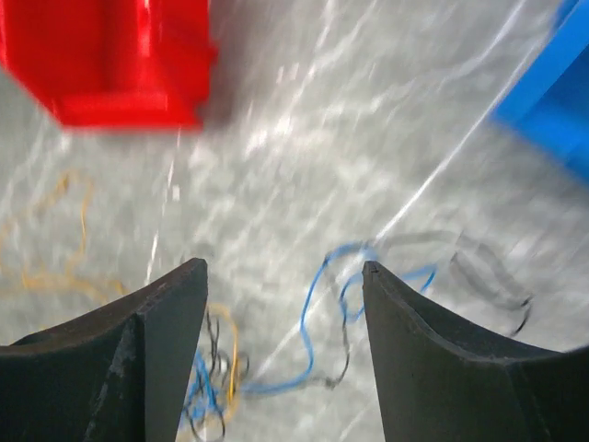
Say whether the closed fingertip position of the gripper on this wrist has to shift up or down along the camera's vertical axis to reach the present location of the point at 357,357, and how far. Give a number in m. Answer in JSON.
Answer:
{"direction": "down", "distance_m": 0.079}

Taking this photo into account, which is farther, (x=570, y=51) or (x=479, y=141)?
(x=479, y=141)

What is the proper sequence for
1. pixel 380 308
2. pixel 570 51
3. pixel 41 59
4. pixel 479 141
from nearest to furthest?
1. pixel 380 308
2. pixel 570 51
3. pixel 479 141
4. pixel 41 59

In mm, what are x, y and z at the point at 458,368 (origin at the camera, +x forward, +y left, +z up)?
(58, -24, -22)

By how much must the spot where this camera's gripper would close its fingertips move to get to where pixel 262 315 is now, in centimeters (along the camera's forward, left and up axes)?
(15.5, 2.0, -5.4)

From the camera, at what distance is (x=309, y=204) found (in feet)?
0.926

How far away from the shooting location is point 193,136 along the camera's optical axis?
0.306m

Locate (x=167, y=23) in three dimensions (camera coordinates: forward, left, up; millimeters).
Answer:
(228, 73, 113)

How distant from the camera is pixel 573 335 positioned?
238mm

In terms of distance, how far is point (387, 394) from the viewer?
105mm

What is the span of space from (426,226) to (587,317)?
0.351 feet

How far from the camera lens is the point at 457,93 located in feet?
0.798

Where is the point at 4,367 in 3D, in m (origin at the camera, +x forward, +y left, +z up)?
(0.047, 0.035, -0.017)

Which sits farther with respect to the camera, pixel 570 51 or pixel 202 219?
pixel 202 219

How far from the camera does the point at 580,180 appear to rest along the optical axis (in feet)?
0.746

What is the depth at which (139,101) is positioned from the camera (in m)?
0.264

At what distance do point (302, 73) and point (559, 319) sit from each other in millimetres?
226

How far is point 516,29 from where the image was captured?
0.229 m

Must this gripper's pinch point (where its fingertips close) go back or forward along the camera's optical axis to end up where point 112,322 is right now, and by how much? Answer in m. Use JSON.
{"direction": "back", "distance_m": 0.064}

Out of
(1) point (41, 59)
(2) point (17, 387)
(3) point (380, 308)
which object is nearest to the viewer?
(2) point (17, 387)

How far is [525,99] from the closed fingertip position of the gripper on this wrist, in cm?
12.9

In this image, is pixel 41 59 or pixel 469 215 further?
pixel 41 59

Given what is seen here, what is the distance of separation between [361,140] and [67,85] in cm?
22.0

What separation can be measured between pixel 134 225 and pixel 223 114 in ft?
0.397

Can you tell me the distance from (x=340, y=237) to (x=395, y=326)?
0.182 metres

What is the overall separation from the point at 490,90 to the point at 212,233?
0.215 meters

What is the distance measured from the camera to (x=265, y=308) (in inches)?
11.93
